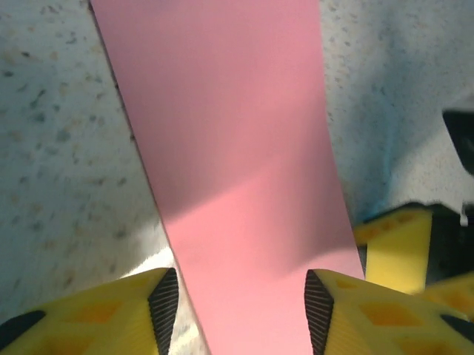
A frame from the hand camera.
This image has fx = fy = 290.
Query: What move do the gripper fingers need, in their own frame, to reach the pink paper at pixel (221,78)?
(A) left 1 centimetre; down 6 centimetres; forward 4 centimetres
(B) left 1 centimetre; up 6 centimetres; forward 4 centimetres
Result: B
